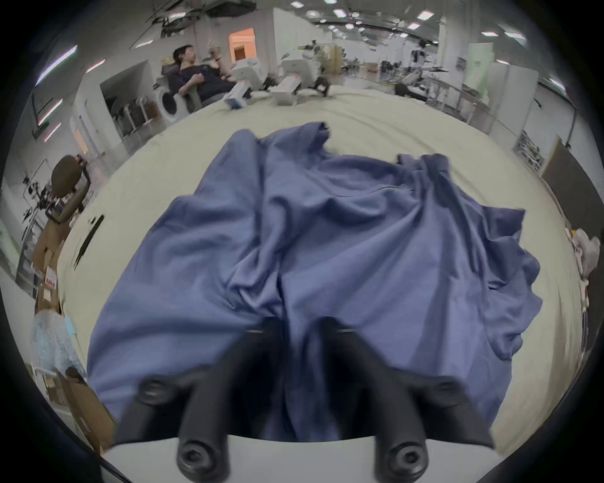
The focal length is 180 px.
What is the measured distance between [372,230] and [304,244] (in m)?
0.064

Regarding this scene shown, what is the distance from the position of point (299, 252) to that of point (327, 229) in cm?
3.2

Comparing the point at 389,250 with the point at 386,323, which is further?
the point at 389,250

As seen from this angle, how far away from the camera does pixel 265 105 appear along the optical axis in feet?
1.458

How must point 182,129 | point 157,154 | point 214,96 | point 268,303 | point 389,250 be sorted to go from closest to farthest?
point 268,303 → point 389,250 → point 157,154 → point 182,129 → point 214,96

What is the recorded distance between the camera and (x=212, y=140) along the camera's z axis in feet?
1.037

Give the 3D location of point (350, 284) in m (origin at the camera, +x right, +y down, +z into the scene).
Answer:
(0.037, 0.032, 0.130)

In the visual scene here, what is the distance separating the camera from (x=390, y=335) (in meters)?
0.118

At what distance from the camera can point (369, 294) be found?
13.1cm

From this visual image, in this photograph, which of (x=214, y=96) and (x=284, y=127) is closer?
(x=284, y=127)

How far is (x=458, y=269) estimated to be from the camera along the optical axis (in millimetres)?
126

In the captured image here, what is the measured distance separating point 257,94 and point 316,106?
339 millimetres

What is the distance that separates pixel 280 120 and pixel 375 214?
0.336 meters

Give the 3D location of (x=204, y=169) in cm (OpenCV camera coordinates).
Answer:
(-15.8, -11.8, 24.7)

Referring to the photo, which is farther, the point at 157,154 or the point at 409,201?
the point at 157,154

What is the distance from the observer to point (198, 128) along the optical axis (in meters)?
0.396

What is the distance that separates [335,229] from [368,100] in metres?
0.634

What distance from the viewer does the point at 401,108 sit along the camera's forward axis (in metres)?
0.449

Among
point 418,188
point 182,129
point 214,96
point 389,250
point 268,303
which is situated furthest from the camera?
point 214,96

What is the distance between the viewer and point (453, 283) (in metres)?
0.122

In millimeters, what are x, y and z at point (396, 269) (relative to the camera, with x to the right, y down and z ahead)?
(80, 23, 137)

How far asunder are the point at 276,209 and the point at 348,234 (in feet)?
0.215

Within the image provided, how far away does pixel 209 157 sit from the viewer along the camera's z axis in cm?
27.0
